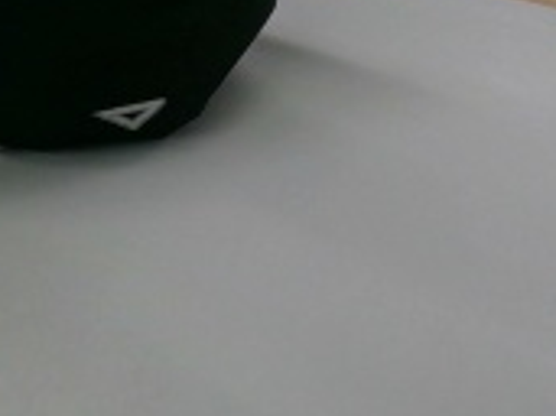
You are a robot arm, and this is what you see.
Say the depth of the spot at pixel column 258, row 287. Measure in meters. 0.214
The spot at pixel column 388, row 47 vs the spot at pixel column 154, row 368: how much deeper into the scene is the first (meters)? 0.167
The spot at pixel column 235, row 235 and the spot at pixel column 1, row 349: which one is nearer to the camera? spot at pixel column 1, row 349
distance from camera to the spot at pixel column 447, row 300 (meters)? 0.212
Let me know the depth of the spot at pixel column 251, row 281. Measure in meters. 0.217
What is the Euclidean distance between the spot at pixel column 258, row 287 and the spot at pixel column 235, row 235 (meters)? 0.026
